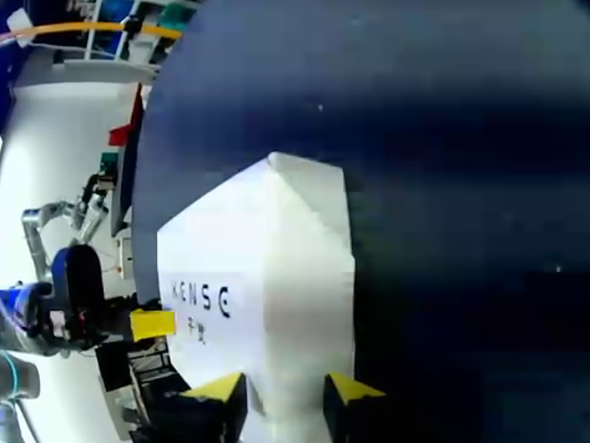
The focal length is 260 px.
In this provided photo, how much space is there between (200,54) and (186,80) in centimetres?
5.3

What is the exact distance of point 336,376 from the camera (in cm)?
8.9

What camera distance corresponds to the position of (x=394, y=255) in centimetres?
10.4

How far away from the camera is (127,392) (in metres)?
2.02

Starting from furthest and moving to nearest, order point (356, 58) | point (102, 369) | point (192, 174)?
point (102, 369)
point (192, 174)
point (356, 58)

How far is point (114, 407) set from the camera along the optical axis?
2.00 meters

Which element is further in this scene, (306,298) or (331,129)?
(331,129)

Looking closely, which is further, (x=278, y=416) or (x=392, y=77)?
(x=392, y=77)

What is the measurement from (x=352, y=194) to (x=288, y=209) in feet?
0.12

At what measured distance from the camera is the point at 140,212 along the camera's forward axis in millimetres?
567

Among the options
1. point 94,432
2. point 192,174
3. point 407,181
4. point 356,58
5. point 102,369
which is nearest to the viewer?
point 407,181

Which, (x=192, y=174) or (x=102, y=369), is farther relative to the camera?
(x=102, y=369)

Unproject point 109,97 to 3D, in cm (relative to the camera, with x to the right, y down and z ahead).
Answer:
(-237.4, -180.6, 255.4)

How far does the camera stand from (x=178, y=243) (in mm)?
182

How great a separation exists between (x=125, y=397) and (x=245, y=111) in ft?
10.72

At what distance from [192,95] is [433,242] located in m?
0.35

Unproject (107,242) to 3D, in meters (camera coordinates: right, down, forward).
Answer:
(-2.111, 0.139, 2.414)

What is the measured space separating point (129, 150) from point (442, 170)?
143.6 cm

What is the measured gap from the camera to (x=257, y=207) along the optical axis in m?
0.10

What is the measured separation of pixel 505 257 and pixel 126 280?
301.0 cm

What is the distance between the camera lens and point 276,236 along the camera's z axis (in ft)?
0.31

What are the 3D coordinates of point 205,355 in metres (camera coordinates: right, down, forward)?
(-0.053, 0.076, 0.132)

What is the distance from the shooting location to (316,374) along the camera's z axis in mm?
90
